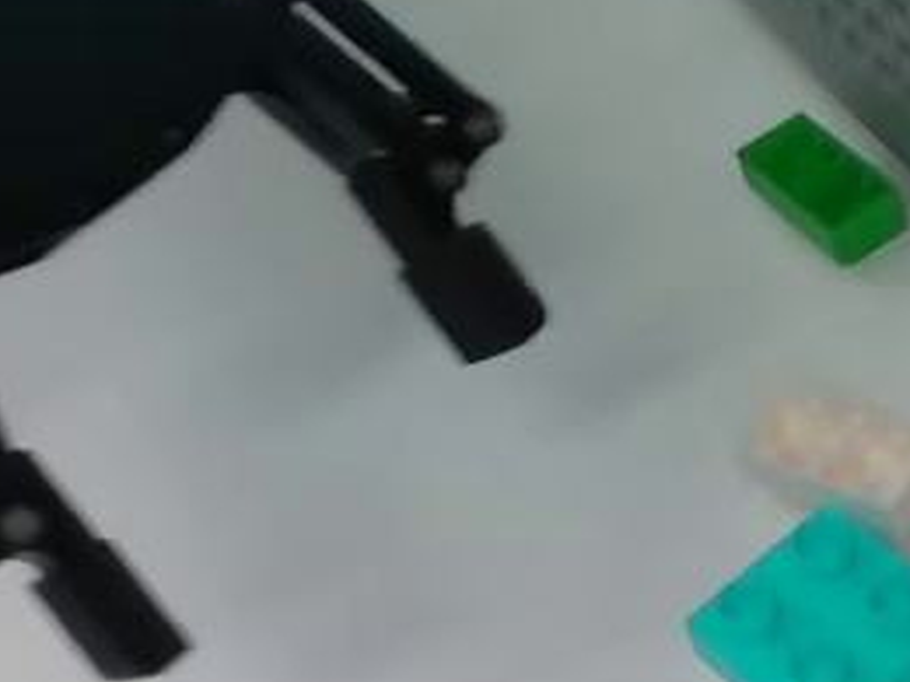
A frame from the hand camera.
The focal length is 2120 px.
1. Judging by the image, how wide do you think the green block at 838,197 is?
1.8 cm.
2. Roughly how far is the small teal block at 827,634 from the green block at 838,197 in the actual scene?
(A) 2.2 cm
(B) 4.4 cm
(C) 18.3 cm
(D) 9.0 cm
(D) 9.0 cm
3. Let me know the depth of the green block at 838,197.
(A) 22.6 cm
(B) 13.3 cm
(C) 7.9 cm
(D) 38.2 cm
(D) 38.2 cm
4. How much distance separates the camera from the small teal block at 827,634?
(A) 18.1 cm
(B) 32.0 cm
(B) 32.0 cm
